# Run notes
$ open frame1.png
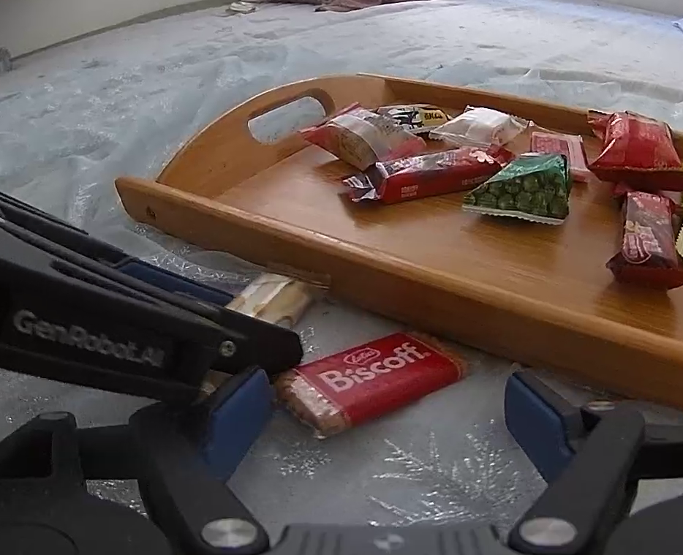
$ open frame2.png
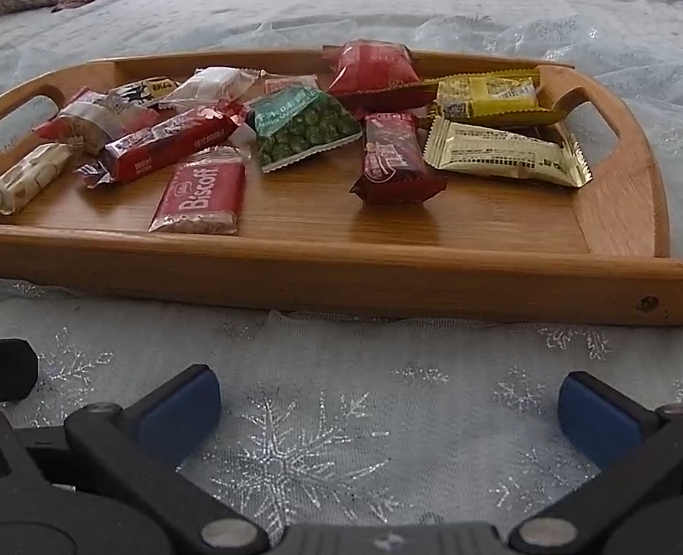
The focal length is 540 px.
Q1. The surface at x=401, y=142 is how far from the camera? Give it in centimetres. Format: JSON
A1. {"result_cm": 23.4}

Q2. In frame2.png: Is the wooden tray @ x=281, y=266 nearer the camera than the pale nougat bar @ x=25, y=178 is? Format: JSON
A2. {"result": true}

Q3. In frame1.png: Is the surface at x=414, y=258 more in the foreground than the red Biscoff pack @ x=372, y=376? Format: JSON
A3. {"result": false}

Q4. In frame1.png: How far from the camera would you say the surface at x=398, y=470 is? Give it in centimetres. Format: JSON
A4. {"result_cm": 15.0}

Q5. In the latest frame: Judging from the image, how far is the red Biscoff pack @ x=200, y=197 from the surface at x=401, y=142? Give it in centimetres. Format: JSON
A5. {"result_cm": 9.0}

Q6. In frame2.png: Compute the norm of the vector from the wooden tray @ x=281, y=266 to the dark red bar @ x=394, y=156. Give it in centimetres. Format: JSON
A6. {"result_cm": 8.3}

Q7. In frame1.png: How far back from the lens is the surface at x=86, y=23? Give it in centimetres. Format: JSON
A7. {"result_cm": 103.1}

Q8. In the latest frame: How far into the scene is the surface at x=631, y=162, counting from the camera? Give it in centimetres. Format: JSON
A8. {"result_cm": 20.1}

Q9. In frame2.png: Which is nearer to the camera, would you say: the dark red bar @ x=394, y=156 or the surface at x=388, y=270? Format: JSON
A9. {"result": "surface at x=388, y=270"}

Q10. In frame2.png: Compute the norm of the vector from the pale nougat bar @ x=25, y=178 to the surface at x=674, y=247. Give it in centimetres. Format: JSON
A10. {"result_cm": 30.2}

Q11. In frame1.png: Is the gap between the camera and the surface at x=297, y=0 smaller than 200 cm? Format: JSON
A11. {"result": true}

